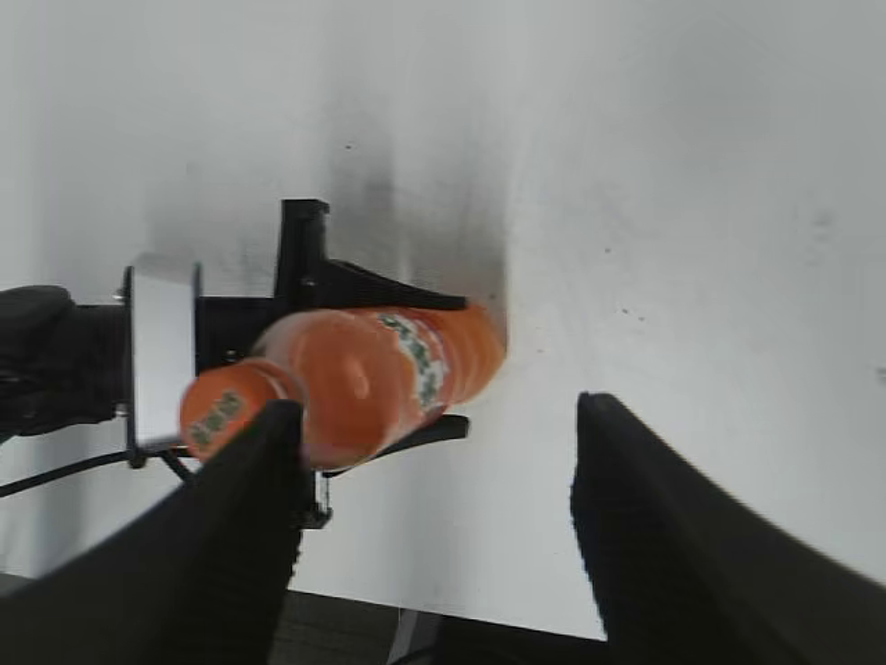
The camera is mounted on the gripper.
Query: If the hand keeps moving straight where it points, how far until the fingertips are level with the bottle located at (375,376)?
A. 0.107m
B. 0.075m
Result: A
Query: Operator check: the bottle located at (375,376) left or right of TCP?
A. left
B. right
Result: A
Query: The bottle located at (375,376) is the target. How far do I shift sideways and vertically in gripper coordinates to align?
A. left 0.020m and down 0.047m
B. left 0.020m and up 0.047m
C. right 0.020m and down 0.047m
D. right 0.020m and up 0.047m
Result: A
